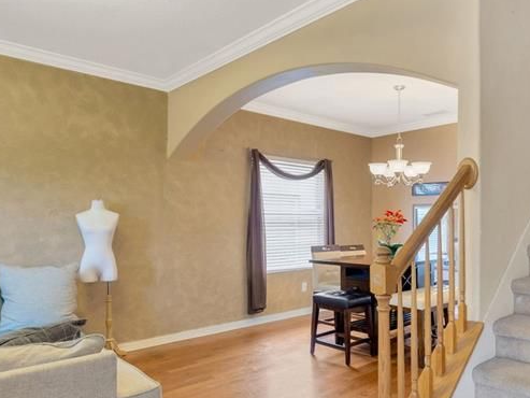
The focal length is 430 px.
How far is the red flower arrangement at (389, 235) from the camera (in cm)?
368.4
